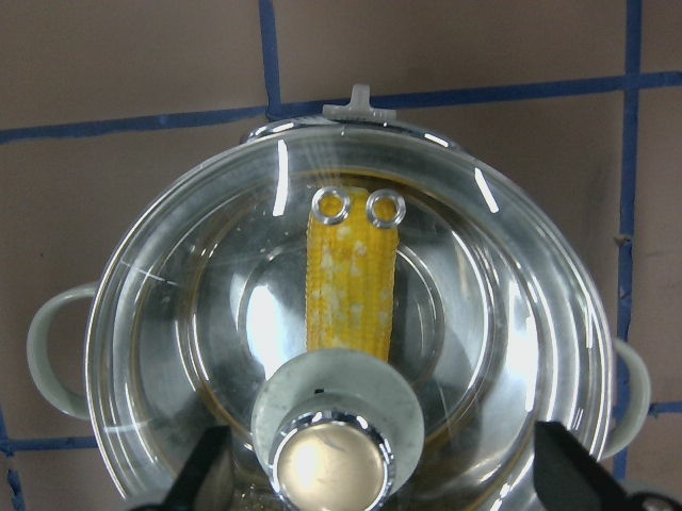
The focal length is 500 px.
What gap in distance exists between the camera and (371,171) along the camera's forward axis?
0.750 feet

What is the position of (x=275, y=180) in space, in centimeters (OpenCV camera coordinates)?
(-3.2, -3.5, 23.2)

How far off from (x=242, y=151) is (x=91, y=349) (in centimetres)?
11.9

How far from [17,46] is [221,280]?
21.7cm

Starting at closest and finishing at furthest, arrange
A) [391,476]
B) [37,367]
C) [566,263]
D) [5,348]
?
[391,476] < [566,263] < [37,367] < [5,348]

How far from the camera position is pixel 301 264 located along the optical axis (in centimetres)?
31.9

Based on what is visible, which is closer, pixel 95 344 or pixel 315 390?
pixel 315 390

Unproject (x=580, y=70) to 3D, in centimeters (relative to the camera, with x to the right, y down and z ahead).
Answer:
(15.7, -12.3, 32.8)

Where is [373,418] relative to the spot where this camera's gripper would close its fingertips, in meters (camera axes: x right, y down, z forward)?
(-0.001, 0.002, 0.021)

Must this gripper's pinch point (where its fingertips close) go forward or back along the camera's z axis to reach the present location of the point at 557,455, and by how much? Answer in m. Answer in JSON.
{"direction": "back", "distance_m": 0.032}

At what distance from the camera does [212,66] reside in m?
0.335

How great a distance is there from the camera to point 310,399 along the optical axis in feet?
0.619

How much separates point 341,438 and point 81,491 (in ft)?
1.102

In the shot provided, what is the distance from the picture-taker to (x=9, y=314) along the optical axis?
0.375 m

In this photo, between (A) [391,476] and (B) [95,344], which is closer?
(A) [391,476]

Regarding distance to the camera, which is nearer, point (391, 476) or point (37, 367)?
point (391, 476)

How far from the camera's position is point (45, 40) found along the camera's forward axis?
0.335m

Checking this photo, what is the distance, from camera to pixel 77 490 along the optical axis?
1.314 feet

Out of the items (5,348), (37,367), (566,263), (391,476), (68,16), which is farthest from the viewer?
(5,348)

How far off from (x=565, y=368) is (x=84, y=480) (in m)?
0.377

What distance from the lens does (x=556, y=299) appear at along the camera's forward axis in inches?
8.95

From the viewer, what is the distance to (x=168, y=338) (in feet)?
0.926

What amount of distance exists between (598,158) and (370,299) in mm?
198

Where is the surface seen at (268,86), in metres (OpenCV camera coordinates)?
(-0.051, -0.115, 0.337)

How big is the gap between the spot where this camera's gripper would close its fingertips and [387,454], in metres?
0.020

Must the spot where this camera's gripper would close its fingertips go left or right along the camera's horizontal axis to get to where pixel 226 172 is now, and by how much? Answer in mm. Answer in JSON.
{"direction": "left", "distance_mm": 64}

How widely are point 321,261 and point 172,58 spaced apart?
0.186m
